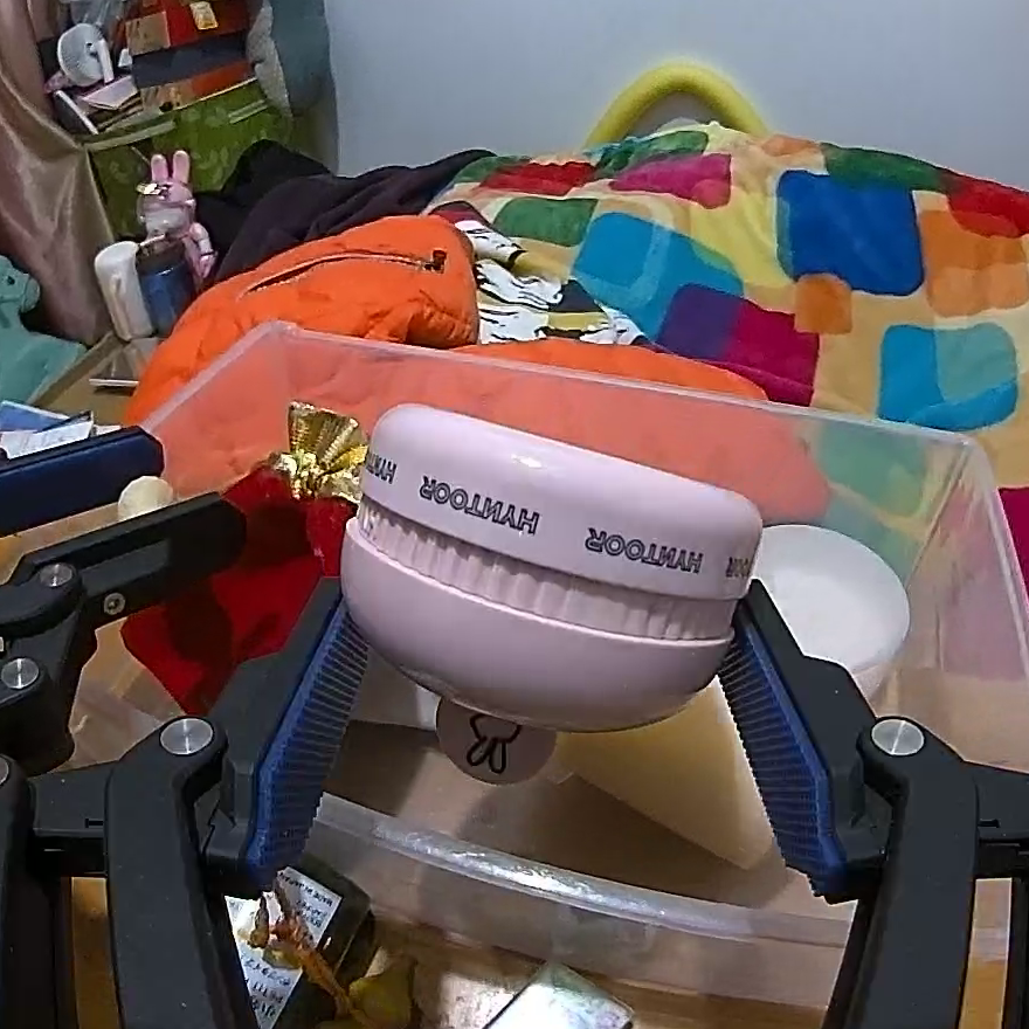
**Okay, the small shiny square packet at (563, 1024) versus the pink round case lettered HYNTOOR at (544, 581): which one's closer to the camera?**
The pink round case lettered HYNTOOR

**What's the biggest dimension of the pink round case lettered HYNTOOR at (544, 581)? Give it in inches. No need to be exact.**
2in

**how far the pink round case lettered HYNTOOR at (544, 581) from the small shiny square packet at (563, 1024)
Give it in inches. No need to be exact.**
5in

**What's the z-distance of the patchwork blanket at (862, 281) from the camera? Give it in inches. No need to be exact.**
24in

